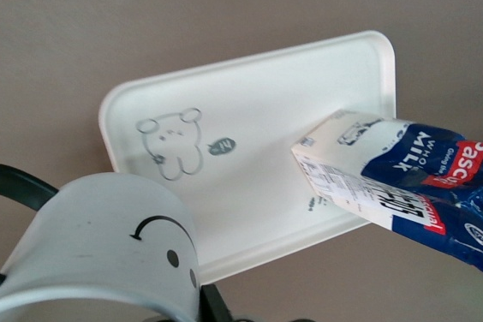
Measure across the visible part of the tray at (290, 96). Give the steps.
Actual size ≈ 22.0 cm
Edges: (240, 59), (282, 256)
Size in the image = √((282 − 240)² + (256 − 59)²) = 201 px
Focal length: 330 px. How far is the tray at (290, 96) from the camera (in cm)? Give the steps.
Distance = focal length × actual size ÷ size in the image = 330 × 22.0 ÷ 201 = 36.1 cm
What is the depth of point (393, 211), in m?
0.27
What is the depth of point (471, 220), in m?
0.21
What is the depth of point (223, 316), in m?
0.13
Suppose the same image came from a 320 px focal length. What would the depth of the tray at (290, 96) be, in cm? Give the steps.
Distance = focal length × actual size ÷ size in the image = 320 × 22.0 ÷ 201 = 35.0 cm
